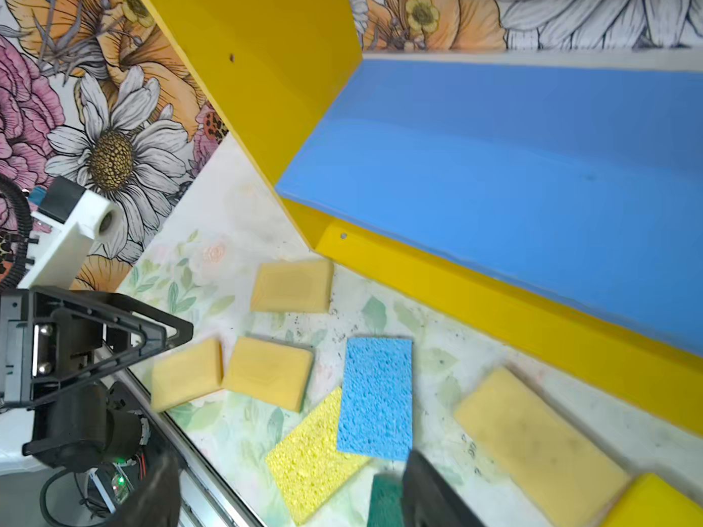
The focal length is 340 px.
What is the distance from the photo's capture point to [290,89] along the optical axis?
0.363 metres

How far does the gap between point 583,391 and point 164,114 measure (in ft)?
2.495

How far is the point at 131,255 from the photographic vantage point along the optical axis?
656 millimetres

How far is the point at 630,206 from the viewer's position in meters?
0.278

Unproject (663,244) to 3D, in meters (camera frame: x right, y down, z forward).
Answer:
(0.196, -0.011, 0.261)

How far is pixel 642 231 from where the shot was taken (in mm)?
269

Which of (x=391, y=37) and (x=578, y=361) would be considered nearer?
(x=578, y=361)

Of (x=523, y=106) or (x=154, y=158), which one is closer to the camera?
(x=523, y=106)

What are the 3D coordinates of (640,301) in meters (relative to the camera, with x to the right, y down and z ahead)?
(0.176, 0.023, 0.249)

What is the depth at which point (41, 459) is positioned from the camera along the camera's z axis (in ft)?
0.979

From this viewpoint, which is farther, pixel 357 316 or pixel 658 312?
pixel 357 316

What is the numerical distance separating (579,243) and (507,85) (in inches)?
6.62

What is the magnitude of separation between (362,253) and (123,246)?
1.694 feet

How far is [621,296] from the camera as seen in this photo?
9.93 inches

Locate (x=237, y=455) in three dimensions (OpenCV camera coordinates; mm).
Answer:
(-146, 228, 401)

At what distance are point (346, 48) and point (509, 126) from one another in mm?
207

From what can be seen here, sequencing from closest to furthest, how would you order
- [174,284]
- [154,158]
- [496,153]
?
1. [496,153]
2. [174,284]
3. [154,158]

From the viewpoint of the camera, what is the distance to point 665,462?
0.323 metres

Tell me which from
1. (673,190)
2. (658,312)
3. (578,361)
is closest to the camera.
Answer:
(658,312)

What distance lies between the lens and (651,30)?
52.4 cm

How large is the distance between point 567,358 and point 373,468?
0.215 meters

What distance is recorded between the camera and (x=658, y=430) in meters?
0.334

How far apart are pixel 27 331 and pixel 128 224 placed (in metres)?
0.561
